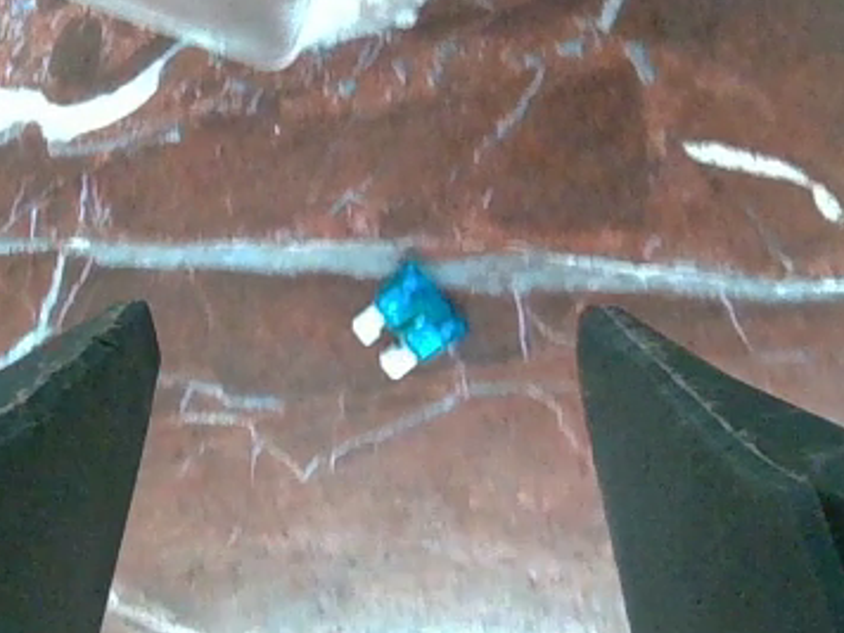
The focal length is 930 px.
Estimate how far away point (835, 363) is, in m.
0.179
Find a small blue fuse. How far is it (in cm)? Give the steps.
Position in the image: (408, 307)
Endpoints: (379, 289), (433, 356)
Apparent size = sqrt((433 - 379)^2 + (356 - 289)^2) = 86 px
True size ≈ 1.8 cm
Distance = focal length * true size / apparent size = 930 * 1.8 / 86 = 19.5 cm
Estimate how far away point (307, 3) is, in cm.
17.6
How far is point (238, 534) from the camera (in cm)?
21.4
